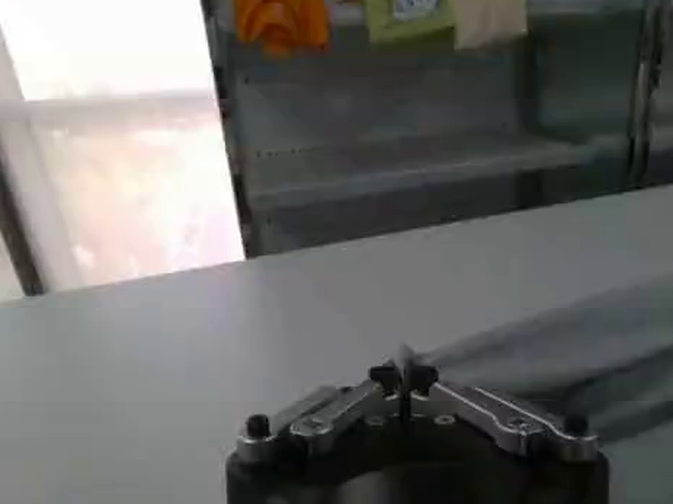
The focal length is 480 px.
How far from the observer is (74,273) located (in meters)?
1.632

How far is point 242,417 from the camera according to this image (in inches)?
11.71

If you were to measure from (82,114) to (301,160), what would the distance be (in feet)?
2.284

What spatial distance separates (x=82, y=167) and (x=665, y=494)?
5.423ft

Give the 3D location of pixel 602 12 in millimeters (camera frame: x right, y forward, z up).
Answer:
(648, 1119, 585)

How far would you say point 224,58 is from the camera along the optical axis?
34.10 inches

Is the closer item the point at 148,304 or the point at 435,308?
the point at 435,308

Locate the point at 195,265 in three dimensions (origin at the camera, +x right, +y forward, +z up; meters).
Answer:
(-0.478, 1.677, -0.045)

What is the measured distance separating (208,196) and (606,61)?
137.7 cm

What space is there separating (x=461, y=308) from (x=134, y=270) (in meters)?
1.485

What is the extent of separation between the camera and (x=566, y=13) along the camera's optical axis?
1.095 metres

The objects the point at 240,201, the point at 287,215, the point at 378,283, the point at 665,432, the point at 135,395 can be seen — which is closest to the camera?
the point at 665,432

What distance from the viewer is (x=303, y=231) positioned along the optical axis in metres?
1.474

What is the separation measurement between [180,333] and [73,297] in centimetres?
16.2

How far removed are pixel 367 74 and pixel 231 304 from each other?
111.2 centimetres

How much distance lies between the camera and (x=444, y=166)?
1.136 meters

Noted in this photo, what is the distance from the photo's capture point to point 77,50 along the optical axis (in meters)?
1.417

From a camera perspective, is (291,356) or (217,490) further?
(291,356)

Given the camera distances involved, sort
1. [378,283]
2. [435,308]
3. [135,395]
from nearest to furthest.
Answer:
[135,395] → [435,308] → [378,283]

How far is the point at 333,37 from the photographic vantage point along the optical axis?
4.368 ft

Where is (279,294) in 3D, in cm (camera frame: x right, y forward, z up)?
(-5.2, 45.4, -3.9)

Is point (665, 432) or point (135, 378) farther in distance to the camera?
point (135, 378)

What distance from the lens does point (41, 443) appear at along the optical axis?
29.8 centimetres
